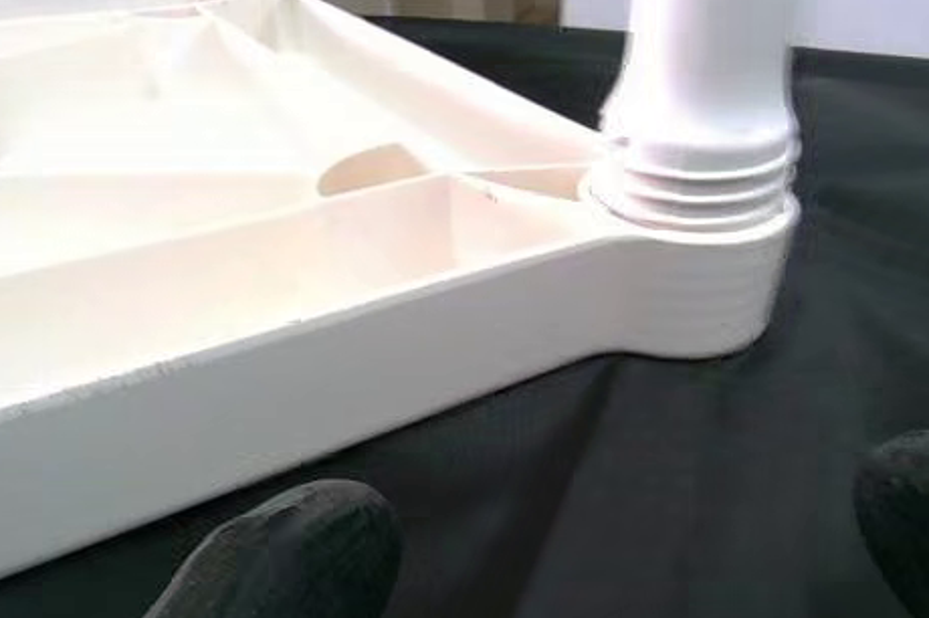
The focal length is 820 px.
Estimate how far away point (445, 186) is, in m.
0.198
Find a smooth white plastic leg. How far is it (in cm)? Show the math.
Location: (701, 128)
Edge pixels: (620, 82), (787, 84)
Apparent size = √((787 - 620)² + (84 - 82)²) = 167 px
Physical size ≈ 3.4 cm
Distance = focal length × physical size / apparent size = 820 × 3.4 / 167 = 16.7 cm
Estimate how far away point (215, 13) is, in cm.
32.1
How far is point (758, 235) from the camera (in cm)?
16.8
